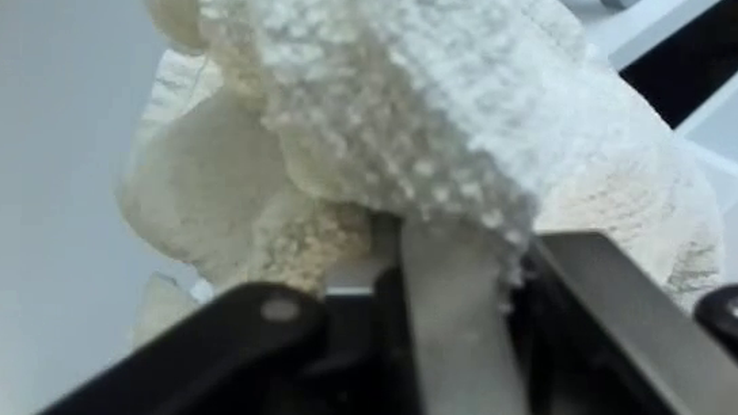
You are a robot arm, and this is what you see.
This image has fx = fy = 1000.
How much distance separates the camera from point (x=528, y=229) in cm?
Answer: 14.1 cm
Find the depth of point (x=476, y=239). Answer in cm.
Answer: 14.3 cm
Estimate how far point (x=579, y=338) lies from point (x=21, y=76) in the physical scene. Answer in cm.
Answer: 64.6 cm
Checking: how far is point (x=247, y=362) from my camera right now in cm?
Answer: 10.9 cm
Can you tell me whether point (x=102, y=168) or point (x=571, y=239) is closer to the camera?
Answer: point (x=571, y=239)
